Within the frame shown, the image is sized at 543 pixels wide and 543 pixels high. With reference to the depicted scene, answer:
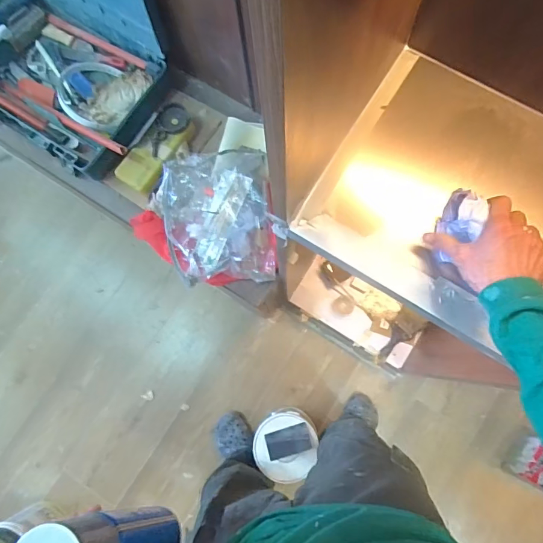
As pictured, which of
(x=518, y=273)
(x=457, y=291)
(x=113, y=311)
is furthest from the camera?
(x=113, y=311)

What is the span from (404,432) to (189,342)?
30.56 inches

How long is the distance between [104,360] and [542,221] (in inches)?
53.80

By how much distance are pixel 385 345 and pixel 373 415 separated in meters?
0.229

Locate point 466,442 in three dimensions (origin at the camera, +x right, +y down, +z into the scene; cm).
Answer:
(62.4, 54.7, 135.5)

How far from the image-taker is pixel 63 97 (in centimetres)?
108.0

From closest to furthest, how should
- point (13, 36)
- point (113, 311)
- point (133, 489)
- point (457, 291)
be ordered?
point (457, 291), point (13, 36), point (133, 489), point (113, 311)

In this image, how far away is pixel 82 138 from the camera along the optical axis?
1.076m

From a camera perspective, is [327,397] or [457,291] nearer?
[457,291]

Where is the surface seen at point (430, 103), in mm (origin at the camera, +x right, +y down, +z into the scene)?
(229, -242, 610)

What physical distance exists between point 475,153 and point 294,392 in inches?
39.17

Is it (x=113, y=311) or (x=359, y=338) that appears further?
(x=113, y=311)

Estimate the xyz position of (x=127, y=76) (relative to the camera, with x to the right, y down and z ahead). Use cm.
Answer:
(-37.4, -50.8, 110.2)

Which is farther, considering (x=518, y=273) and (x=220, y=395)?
(x=220, y=395)

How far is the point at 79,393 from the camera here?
1461 mm

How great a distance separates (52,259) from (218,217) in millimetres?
833

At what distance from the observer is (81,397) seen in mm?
1458

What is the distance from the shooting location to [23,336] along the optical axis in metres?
1.530

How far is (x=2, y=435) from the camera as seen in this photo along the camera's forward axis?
1.456m

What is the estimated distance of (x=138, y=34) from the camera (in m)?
1.052

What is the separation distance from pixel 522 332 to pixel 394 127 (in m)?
0.341

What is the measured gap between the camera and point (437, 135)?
61.0cm

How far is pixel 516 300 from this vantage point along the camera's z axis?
0.433 meters
